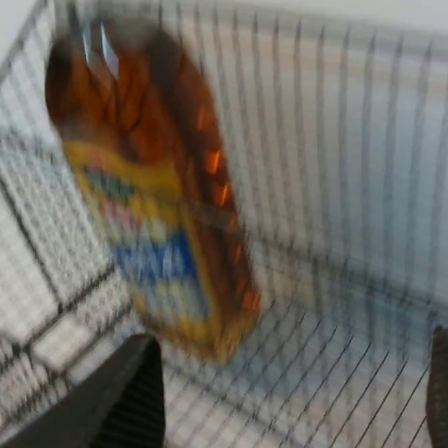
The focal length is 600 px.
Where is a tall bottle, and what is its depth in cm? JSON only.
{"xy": [130, 102], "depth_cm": 28.0}
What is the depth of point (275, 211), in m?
0.487
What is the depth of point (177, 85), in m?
0.285
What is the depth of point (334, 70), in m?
0.379
